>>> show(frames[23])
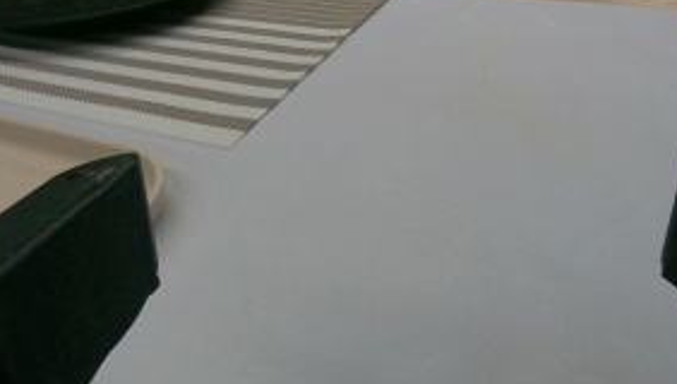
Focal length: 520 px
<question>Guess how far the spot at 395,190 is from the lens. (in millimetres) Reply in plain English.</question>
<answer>Depth: 218 mm.</answer>
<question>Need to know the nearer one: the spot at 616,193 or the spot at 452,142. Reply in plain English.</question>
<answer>It looks like the spot at 616,193 is nearer.</answer>
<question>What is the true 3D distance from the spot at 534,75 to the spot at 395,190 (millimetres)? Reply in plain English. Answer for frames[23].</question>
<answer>I get 130 mm.</answer>
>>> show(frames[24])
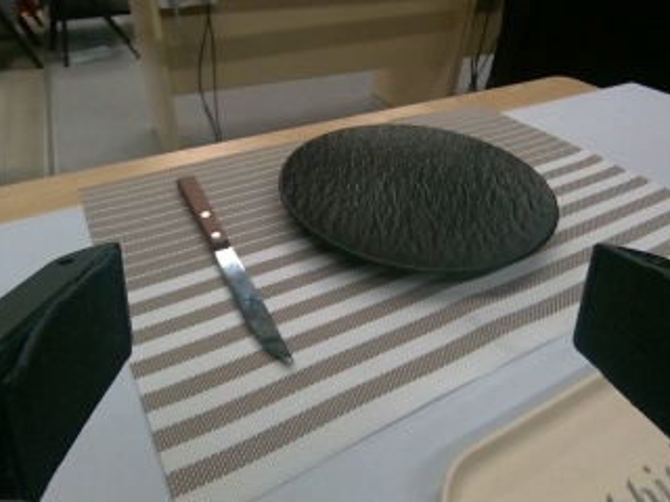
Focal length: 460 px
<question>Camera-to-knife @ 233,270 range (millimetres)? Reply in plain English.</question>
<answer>Estimated at 291 mm.</answer>
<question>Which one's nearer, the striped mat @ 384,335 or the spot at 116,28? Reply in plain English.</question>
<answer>The striped mat @ 384,335, I think.</answer>
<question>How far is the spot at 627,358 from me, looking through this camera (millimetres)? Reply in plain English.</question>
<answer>Roughly 86 mm.</answer>
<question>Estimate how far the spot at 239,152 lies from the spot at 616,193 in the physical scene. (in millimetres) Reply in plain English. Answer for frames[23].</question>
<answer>About 167 mm, straight-line.</answer>
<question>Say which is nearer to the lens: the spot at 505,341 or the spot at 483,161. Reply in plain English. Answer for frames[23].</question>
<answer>The spot at 505,341, I think.</answer>
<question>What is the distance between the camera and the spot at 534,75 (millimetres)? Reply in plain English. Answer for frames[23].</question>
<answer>Depth: 288 mm.</answer>
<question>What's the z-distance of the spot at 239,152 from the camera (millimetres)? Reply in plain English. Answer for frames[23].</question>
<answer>It's about 251 mm away.</answer>
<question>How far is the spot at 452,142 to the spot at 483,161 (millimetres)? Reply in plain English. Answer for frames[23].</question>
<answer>Straight line: 21 mm.</answer>
